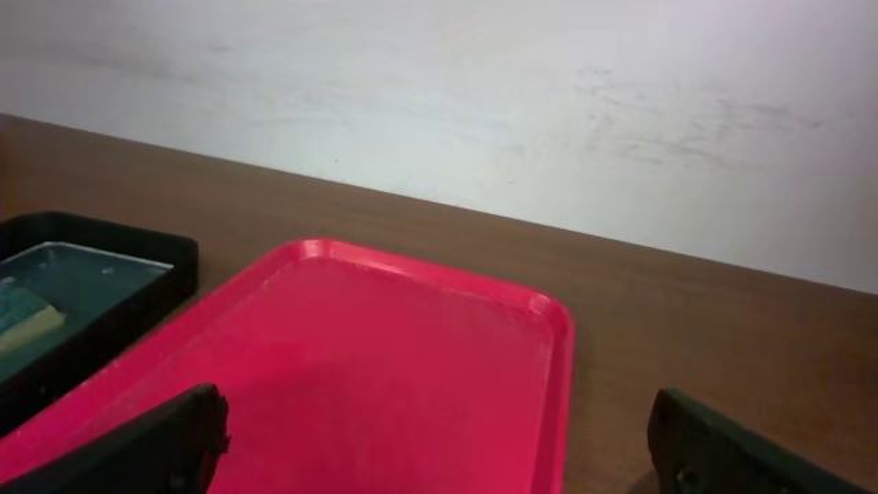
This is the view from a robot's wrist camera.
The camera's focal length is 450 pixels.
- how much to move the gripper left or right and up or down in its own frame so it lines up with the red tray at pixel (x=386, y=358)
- left 0.04 m and down 0.16 m
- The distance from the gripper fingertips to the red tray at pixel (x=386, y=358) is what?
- 0.26 m
